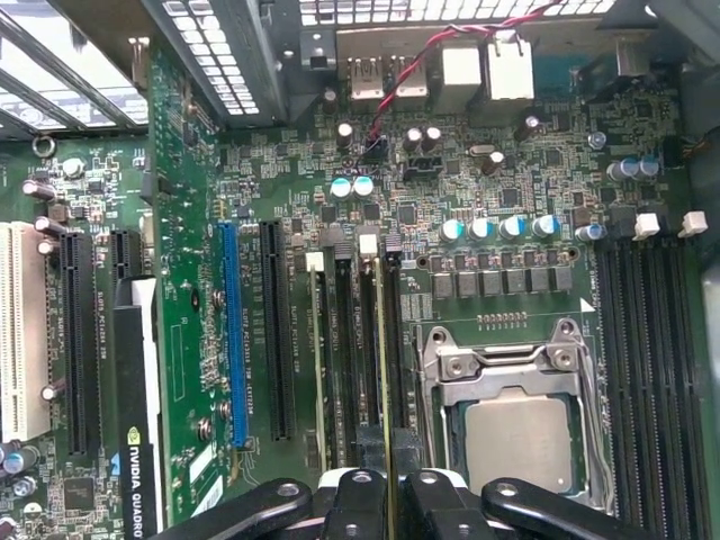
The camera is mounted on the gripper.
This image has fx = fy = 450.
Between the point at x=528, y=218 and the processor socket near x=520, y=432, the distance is 0.091 m.
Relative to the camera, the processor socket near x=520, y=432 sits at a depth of 0.183 m.
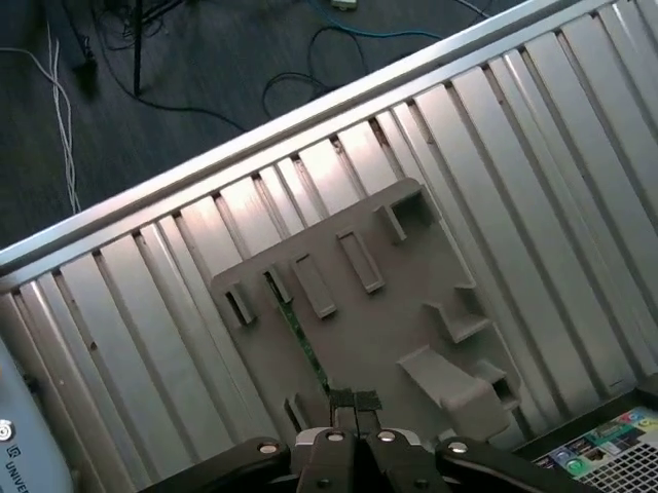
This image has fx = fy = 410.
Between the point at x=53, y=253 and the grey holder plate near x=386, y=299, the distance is 0.301 m.
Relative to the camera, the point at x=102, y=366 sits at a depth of 0.364 m.
